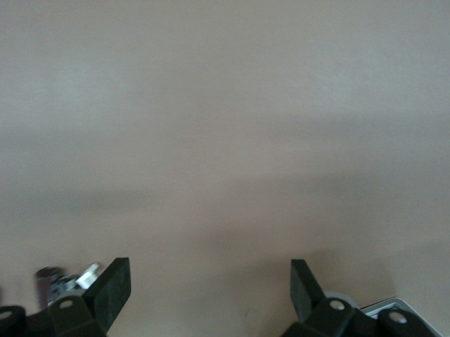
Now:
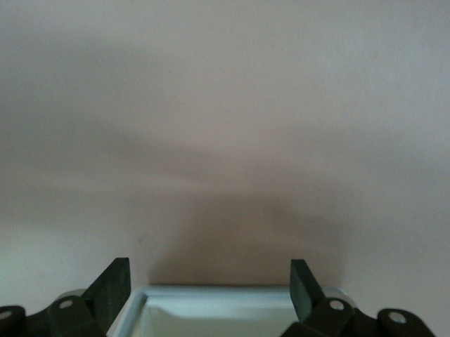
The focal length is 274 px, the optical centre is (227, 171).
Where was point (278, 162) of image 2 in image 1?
[322, 228]
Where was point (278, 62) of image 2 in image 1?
[303, 172]
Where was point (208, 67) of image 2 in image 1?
[263, 189]
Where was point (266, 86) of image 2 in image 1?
[301, 187]
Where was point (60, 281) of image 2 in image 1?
out of view
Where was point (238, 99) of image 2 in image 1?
[286, 200]
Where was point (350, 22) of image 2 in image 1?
[337, 138]
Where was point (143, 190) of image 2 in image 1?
[240, 278]
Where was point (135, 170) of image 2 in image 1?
[232, 266]
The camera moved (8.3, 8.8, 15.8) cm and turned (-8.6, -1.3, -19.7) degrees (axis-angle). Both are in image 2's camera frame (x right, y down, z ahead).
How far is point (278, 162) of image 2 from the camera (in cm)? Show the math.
Same point in image 1: (322, 228)
Lens distortion: small
Without the rotation = (322, 228) rotated by (8.6, 1.3, 19.7) degrees = (309, 216)
Shift in y = 216 - 162 = 54 px
Pixels from centre = 216 - 171 = 45 px
Depth = (focal length * move down - pixels from centre * move ahead) / shift = (274 * 8.8 - 45 * 15.8) / 54 = (2411.2 - 711) / 54 = 1700.2 / 54 = 31.5 cm
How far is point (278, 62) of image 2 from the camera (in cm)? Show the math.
Same point in image 1: (303, 172)
Lens distortion: small
Without the rotation = (303, 172) rotated by (8.6, 1.3, 19.7) degrees = (312, 158)
Shift in y = 158 - 62 = 96 px
Pixels from centre = 158 - 171 = -13 px
Depth = (focal length * move down - pixels from centre * move ahead) / shift = (274 * 8.8 - (-13) * 15.8) / 96 = (2411.2 - (-205.4)) / 96 = 2616.6 / 96 = 27.3 cm
